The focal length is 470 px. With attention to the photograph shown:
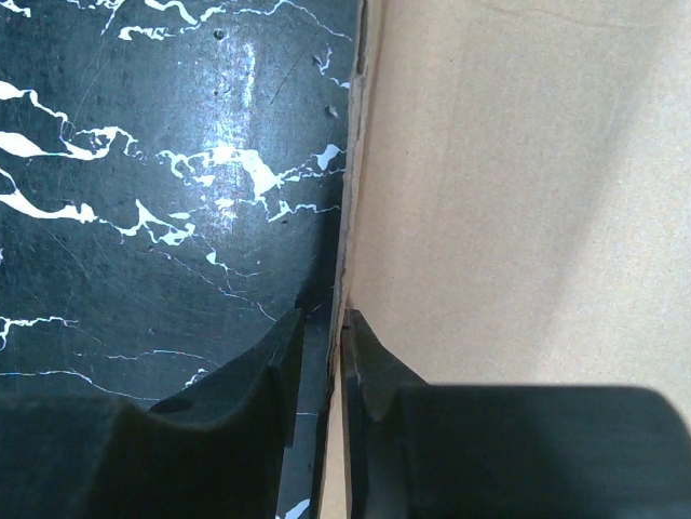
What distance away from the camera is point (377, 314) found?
152 millimetres

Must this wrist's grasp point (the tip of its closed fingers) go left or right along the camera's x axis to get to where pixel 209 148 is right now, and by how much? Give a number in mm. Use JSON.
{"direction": "left", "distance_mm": 31}

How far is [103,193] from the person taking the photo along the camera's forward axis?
142mm

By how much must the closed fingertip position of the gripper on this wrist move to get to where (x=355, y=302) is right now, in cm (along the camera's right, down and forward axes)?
(1.2, -0.5, 0.2)

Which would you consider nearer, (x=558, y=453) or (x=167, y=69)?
(x=558, y=453)

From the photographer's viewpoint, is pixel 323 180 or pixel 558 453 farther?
pixel 323 180

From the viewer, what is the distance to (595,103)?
0.129 metres

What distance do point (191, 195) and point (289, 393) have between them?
7.0 centimetres

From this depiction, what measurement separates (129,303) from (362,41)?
0.109 metres

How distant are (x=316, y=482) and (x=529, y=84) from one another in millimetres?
153

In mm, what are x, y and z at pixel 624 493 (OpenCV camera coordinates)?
(18, 15, 29)

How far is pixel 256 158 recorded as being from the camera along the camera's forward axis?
137mm

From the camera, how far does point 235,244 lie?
5.76 inches

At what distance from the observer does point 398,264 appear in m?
0.146

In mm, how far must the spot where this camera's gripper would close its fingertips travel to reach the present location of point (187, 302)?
44

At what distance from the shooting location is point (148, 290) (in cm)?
15.2

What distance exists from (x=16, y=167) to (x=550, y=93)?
157 millimetres

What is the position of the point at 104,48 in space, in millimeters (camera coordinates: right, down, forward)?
(-67, -58, 128)

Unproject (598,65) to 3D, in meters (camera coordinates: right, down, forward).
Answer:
(0.068, -0.052, 0.125)

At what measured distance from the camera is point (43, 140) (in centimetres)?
13.7

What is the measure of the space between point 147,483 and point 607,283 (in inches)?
5.78

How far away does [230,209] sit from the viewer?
14.3cm

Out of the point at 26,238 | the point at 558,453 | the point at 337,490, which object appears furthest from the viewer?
the point at 337,490

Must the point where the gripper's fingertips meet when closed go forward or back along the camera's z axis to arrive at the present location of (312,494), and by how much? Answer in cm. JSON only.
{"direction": "forward", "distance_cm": 2.8}

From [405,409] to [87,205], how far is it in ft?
0.461

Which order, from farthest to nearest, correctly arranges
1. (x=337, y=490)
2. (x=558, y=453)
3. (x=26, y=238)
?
(x=337, y=490)
(x=26, y=238)
(x=558, y=453)

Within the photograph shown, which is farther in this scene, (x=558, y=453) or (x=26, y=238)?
(x=26, y=238)
